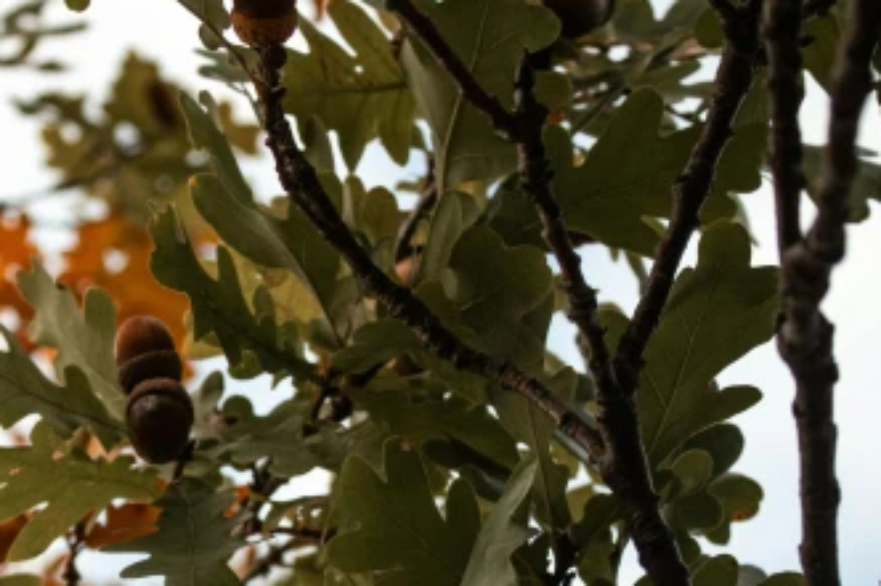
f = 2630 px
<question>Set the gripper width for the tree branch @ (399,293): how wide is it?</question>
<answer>0.2 in.</answer>
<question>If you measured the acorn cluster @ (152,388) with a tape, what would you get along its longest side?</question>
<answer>1.6 in.</answer>
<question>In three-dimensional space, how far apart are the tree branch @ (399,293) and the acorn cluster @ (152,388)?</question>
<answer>4.2 in.</answer>
